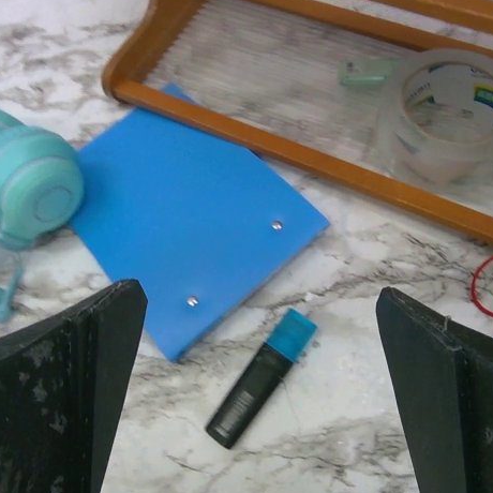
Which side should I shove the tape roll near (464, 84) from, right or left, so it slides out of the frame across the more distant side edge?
right

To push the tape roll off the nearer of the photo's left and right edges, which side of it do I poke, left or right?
left

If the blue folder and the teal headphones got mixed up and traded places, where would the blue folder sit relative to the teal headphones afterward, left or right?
left

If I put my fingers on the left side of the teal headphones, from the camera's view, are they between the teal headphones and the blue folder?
no

